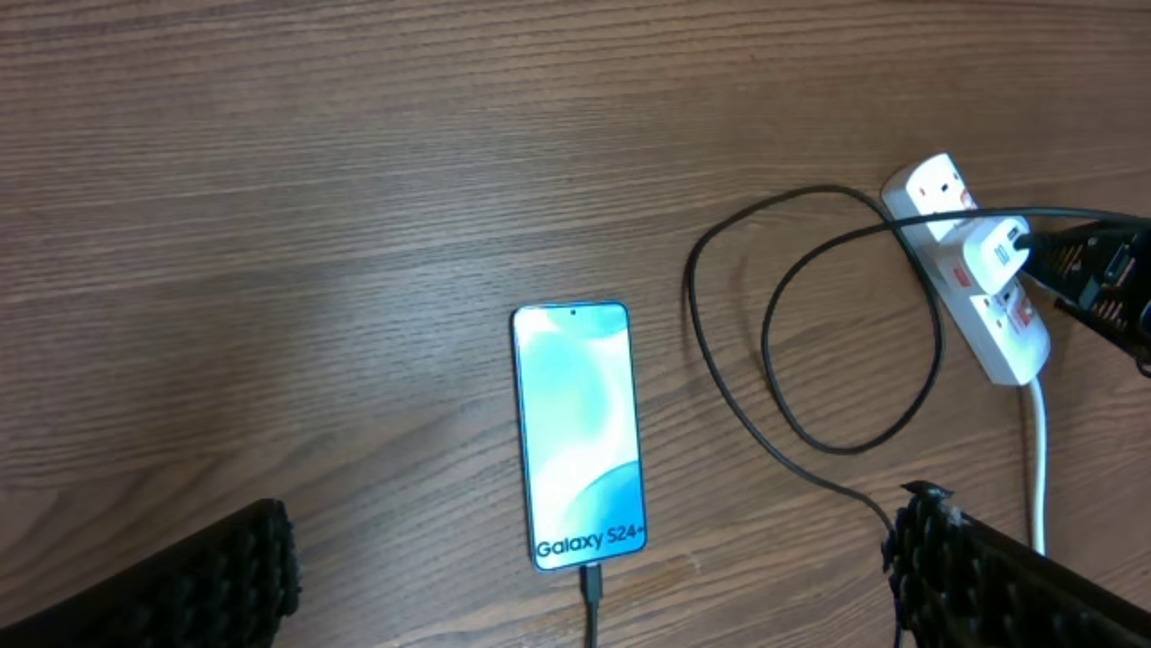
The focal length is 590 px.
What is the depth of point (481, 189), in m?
0.353
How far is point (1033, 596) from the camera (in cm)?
6.7
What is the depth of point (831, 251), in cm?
44.8
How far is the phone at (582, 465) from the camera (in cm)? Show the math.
Real span ≈ 15.7 cm
Edges: (569, 304), (590, 561)
Span in the image = √((590 - 569)² + (561 - 304)²) = 258 px
Distance = focal length · real span / span in the image = 590 · 15.7 / 258 = 35.9 cm
